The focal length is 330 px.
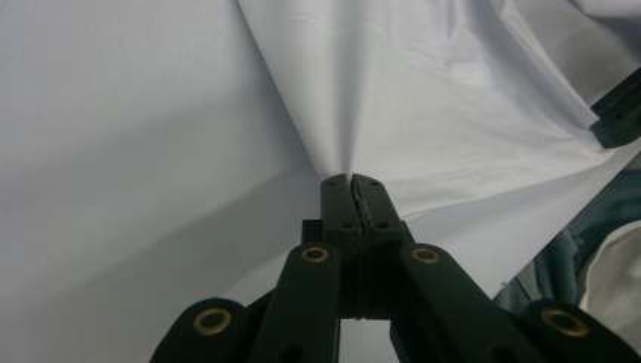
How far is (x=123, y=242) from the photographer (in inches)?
4.74

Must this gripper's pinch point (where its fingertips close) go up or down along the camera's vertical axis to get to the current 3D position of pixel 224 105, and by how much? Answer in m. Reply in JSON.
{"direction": "up", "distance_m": 0.041}

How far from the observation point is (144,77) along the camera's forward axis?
0.142 meters

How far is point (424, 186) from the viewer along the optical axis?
16.0cm

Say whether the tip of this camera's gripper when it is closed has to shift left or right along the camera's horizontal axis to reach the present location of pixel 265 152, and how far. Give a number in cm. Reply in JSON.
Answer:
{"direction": "left", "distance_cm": 3.5}

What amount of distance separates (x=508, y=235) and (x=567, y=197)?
2.16 inches

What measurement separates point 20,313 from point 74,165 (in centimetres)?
5.2

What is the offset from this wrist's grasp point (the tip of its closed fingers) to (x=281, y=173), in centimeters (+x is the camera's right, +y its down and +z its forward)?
(-2.7, -1.0, 3.3)

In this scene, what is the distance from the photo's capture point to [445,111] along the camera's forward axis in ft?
0.571

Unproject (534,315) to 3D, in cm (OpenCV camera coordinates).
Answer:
(3.8, 2.4, 5.7)

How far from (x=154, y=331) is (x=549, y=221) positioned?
0.202 meters

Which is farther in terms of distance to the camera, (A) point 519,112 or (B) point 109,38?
(A) point 519,112

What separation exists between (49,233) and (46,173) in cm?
2.3

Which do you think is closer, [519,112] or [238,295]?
[238,295]

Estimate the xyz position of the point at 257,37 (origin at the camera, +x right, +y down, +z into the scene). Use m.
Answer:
(-0.030, -0.070, 0.158)

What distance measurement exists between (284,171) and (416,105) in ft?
0.256

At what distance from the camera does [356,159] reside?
138 millimetres

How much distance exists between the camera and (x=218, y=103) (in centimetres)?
14.7

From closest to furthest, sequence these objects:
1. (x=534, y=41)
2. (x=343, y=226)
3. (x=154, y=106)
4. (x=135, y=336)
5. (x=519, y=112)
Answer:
(x=343, y=226) < (x=135, y=336) < (x=154, y=106) < (x=519, y=112) < (x=534, y=41)

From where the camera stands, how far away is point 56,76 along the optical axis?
0.132 meters

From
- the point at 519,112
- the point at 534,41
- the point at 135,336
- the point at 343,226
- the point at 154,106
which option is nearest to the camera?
the point at 343,226

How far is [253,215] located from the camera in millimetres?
136

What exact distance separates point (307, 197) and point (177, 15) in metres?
0.107

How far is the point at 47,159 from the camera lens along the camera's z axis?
0.122 m

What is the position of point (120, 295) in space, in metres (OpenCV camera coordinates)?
(-0.070, 0.041, 0.115)

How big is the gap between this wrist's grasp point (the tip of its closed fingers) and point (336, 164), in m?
0.022

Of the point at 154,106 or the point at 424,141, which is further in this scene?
the point at 424,141
